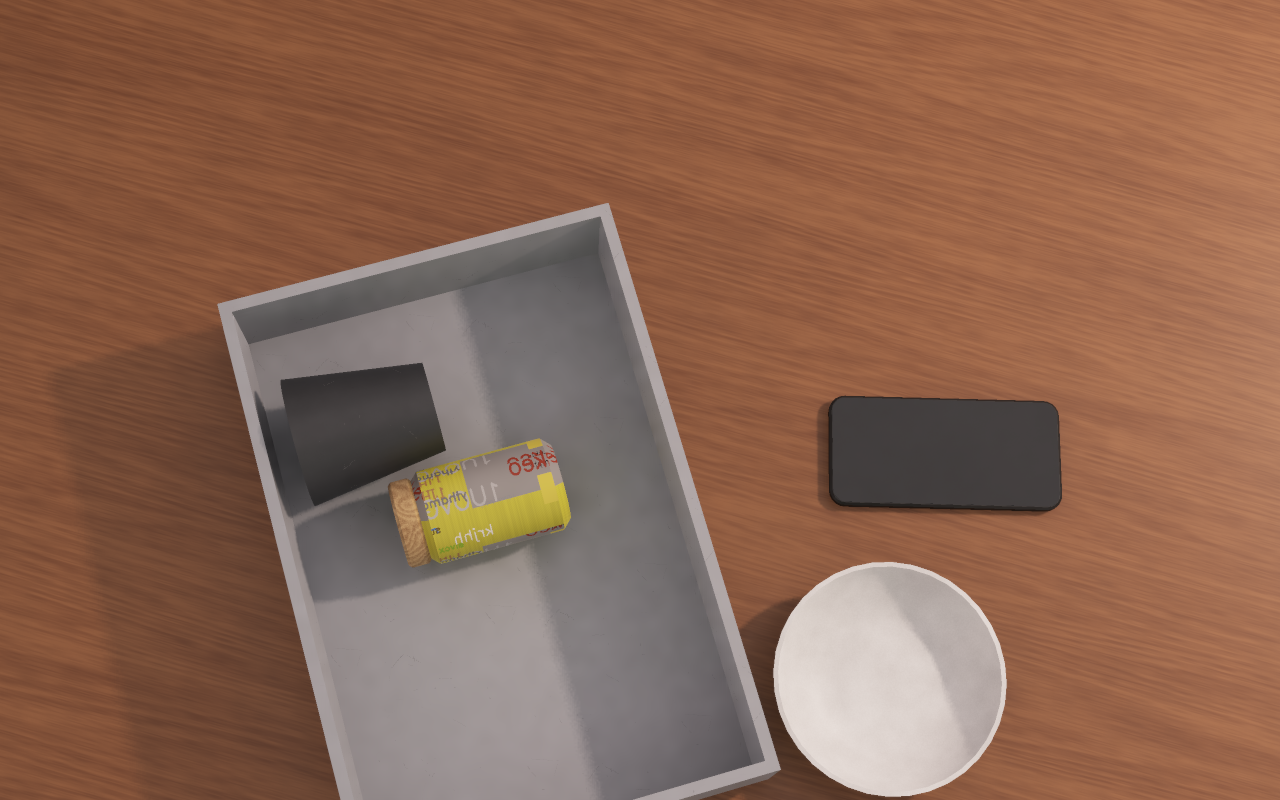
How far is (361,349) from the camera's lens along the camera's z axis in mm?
1342

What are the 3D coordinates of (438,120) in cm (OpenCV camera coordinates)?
(-14.1, -19.5, 139.1)

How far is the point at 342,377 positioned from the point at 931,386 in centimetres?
39.7

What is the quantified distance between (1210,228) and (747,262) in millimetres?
327

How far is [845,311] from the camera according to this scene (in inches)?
53.80

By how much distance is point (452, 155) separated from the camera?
4.542 feet

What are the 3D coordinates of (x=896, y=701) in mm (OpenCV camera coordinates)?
(167, 196, 1294)

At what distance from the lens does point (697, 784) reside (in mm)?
1205

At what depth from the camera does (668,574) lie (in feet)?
4.301

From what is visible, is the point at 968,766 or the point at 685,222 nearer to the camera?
the point at 968,766

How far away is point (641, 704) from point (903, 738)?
0.171 m

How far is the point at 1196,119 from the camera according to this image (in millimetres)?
1415

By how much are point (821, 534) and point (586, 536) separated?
156 millimetres

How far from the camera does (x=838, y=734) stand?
1285 mm

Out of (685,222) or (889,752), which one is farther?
(685,222)

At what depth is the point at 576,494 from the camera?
132.2 cm
